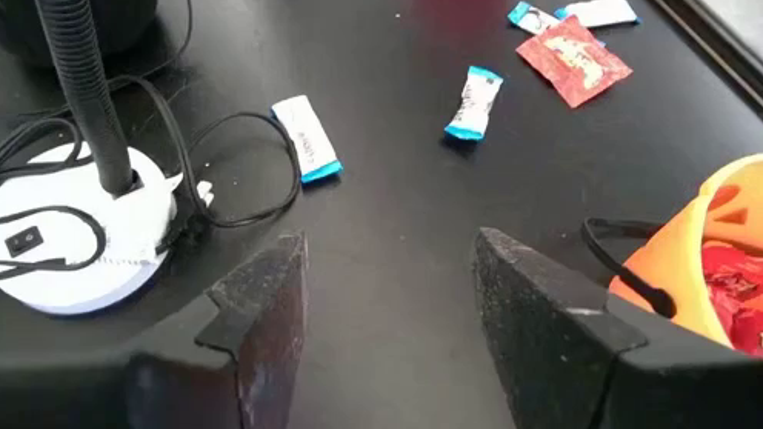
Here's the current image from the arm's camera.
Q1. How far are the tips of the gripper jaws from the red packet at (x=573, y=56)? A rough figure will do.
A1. Around 18 inches, I'd say.

